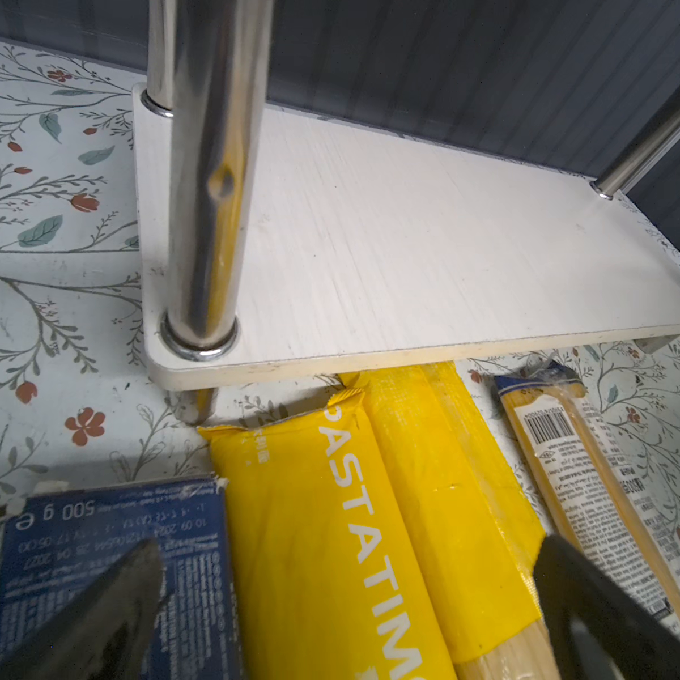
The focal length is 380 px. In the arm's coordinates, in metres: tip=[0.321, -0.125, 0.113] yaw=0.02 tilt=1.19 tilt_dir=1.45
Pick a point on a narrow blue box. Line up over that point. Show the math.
Narrow blue box: pixel (74, 530)
Where the gripper would land: (284, 600)
Offset right in the image ≈ -0.077 m
Offset up in the image ≈ 0.016 m
Image right, in the arm's axes = (cos(yaw), sin(yaw)) = (cos(0.02), sin(0.02)) = (1.000, 0.020)
Image up, in the arm's axes = (-sin(yaw), cos(yaw)) = (-0.020, 1.000)
Move = offset right × image right + offset up × image up = -0.077 × (1.000, 0.020) + 0.016 × (-0.020, 1.000) = (-0.077, 0.014) m
New position = tip + move = (0.321, -0.125) + (-0.077, 0.014) = (0.244, -0.111) m
Distance to move = √((-0.077)² + 0.014²) = 0.078 m
Lined up before moving (within 0.02 m)? 0.078 ≥ 0.02, so no
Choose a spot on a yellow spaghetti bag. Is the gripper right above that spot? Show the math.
Yellow spaghetti bag: pixel (471, 520)
Where the gripper would land: (284, 600)
Offset right in the image ≈ 0.093 m
Offset up in the image ≈ 0.037 m
Image right, in the arm's axes = (cos(yaw), sin(yaw)) = (cos(0.02), sin(0.02)) = (1.000, 0.020)
Image up, in the arm's axes = (-sin(yaw), cos(yaw)) = (-0.020, 1.000)
Move = offset right × image right + offset up × image up = 0.093 × (1.000, 0.020) + 0.037 × (-0.020, 1.000) = (0.092, 0.039) m
New position = tip + move = (0.321, -0.125) + (0.092, 0.039) = (0.413, -0.086) m
Distance to move = √(0.092² + 0.039²) = 0.100 m
Lined up (within 0.02 m)? 0.100 ≥ 0.02, so no
